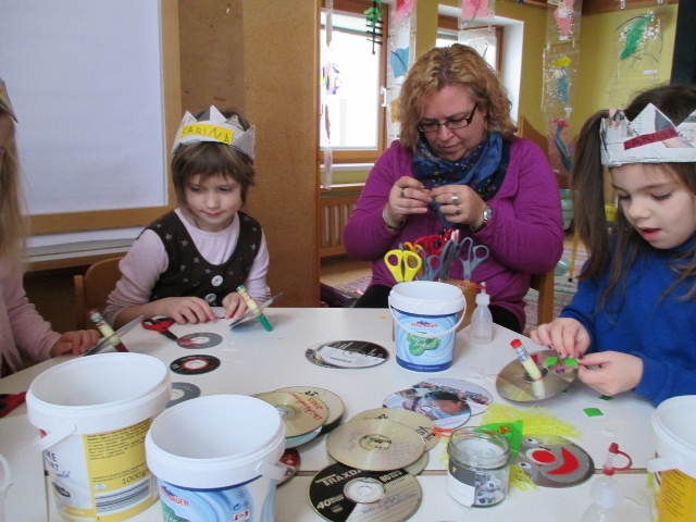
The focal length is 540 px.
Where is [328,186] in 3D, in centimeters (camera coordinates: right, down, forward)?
(-11, -45, 326)

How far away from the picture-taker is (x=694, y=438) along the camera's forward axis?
499mm

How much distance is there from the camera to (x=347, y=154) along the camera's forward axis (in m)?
4.28

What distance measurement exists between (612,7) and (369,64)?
253 centimetres

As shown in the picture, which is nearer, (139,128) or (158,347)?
(158,347)

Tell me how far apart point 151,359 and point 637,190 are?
79 centimetres

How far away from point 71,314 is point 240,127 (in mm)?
929

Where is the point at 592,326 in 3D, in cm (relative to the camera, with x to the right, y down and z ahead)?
(47, 13, 104)

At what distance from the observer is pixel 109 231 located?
5.55 feet

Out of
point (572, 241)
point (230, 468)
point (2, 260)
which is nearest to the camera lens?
point (230, 468)

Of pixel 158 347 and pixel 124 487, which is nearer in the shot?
pixel 124 487

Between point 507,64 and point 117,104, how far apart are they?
14.5ft

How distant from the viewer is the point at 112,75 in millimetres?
1629

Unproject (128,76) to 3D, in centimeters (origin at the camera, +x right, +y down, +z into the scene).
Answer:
(-67, -56, 166)

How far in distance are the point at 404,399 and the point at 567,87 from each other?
4940 millimetres

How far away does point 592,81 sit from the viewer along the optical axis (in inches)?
209

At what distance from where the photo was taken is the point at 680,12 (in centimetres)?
119

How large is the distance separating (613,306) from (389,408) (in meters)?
0.54

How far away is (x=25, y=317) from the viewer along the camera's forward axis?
3.67ft

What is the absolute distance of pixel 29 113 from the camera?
1.50 meters

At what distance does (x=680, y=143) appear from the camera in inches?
33.0

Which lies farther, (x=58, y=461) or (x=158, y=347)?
(x=158, y=347)

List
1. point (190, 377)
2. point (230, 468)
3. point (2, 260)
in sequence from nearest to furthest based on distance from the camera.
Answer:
1. point (230, 468)
2. point (190, 377)
3. point (2, 260)
